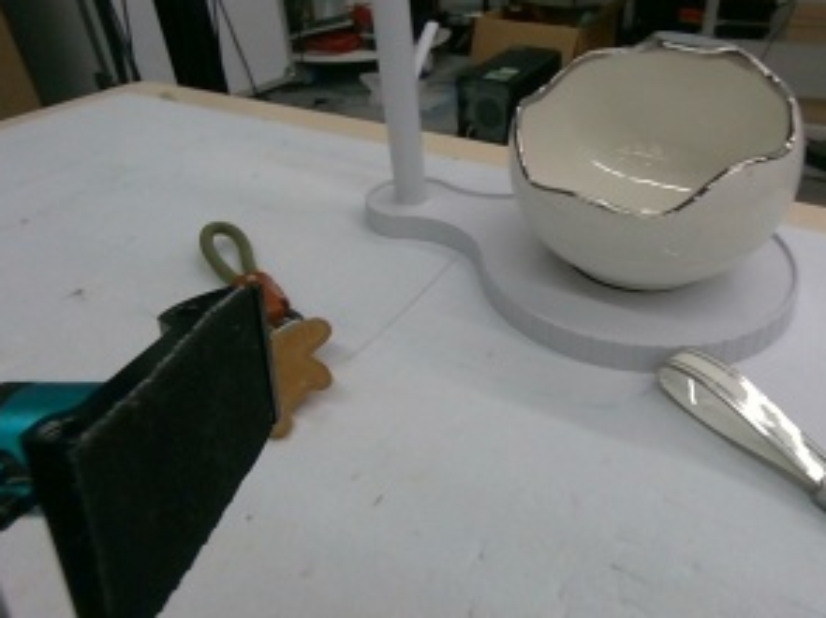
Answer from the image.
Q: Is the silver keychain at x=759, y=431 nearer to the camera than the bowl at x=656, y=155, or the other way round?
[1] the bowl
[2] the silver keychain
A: [2]
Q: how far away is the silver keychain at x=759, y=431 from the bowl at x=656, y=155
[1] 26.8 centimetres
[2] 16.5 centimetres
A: [2]
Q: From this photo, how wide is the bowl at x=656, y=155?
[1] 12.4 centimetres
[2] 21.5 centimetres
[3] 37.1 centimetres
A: [1]
